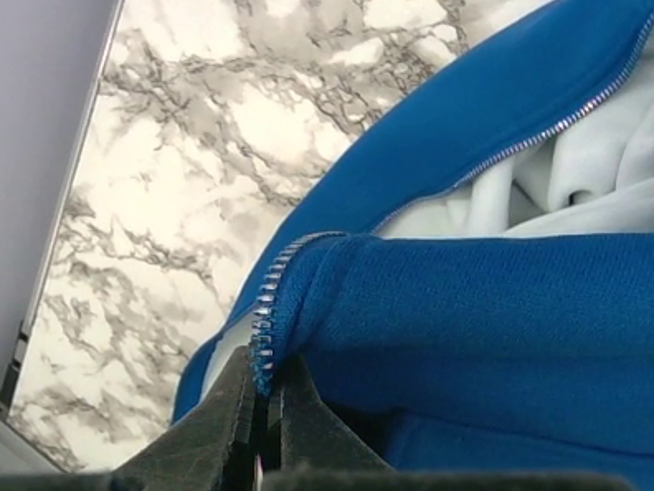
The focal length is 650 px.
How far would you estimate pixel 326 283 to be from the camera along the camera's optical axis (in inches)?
5.05

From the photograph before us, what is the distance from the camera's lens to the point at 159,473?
7.7 centimetres

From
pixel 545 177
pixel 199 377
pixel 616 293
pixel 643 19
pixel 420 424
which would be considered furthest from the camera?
pixel 199 377

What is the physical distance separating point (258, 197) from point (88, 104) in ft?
0.733

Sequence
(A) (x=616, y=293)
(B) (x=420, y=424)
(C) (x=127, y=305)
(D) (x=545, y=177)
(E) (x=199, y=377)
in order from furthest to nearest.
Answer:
(C) (x=127, y=305) > (E) (x=199, y=377) > (D) (x=545, y=177) > (B) (x=420, y=424) > (A) (x=616, y=293)

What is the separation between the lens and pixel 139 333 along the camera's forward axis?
0.535 meters

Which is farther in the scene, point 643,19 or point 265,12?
point 265,12

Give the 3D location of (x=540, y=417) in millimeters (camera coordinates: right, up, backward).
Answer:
(56, -45, -171)

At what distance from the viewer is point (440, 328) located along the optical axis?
13.1 centimetres

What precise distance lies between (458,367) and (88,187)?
1.619 feet

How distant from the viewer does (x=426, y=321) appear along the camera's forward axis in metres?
0.130

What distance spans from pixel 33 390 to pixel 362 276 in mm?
562

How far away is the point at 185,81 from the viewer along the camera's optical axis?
52.8cm

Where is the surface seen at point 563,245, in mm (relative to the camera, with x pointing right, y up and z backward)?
(48, 0, -135)

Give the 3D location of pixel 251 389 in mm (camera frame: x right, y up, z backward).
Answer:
(-13, -26, -114)

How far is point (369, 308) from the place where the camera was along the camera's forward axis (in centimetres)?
12.9

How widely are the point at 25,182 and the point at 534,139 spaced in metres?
0.470

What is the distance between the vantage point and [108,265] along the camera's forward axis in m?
0.558

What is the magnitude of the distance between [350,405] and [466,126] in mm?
231

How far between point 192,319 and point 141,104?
19.0cm

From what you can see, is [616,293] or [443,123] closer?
[616,293]

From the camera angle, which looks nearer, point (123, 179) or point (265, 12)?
point (265, 12)

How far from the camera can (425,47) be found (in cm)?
43.1
